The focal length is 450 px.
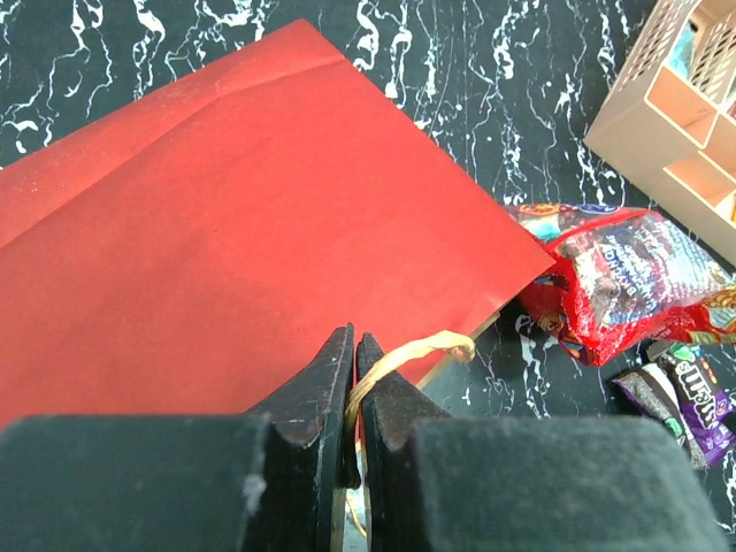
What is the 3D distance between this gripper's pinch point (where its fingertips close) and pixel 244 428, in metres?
0.12

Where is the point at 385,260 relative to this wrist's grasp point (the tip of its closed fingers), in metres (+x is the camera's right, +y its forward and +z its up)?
(0.016, 0.095, 0.029)

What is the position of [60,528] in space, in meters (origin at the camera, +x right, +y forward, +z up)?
(-0.019, 0.029, -0.016)

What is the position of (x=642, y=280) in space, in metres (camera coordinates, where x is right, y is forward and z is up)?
(0.226, 0.357, -0.001)

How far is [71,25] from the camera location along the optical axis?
0.40 m

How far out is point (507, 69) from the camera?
531 millimetres

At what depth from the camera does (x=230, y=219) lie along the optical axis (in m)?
0.26

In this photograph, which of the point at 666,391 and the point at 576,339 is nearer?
the point at 576,339

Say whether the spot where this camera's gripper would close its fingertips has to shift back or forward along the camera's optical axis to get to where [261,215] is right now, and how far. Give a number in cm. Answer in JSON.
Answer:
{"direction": "forward", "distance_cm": 10.9}

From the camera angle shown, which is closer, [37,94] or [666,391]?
[37,94]

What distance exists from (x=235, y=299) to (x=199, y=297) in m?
0.02

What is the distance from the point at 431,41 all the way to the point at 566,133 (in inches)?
7.55

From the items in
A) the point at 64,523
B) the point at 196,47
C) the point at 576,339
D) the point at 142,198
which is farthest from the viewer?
the point at 196,47

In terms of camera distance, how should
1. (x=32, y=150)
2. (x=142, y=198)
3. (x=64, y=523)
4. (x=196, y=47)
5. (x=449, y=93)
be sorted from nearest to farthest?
(x=64, y=523)
(x=142, y=198)
(x=32, y=150)
(x=196, y=47)
(x=449, y=93)

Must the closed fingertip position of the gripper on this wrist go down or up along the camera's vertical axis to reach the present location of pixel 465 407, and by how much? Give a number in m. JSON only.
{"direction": "down", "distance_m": 0.102}

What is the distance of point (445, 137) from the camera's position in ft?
1.59

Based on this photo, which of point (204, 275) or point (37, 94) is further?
point (37, 94)

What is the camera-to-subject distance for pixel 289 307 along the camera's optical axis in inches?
9.24

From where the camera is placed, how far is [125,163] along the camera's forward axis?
280mm

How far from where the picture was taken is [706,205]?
511mm

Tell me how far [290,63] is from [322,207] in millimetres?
124

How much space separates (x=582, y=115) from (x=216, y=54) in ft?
1.40

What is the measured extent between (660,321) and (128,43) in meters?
0.53

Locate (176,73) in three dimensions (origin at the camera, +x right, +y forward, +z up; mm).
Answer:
(-173, 422, 194)

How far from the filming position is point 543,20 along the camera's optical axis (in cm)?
56.6

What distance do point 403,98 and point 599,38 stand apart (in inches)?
12.32

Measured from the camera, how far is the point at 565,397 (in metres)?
0.45
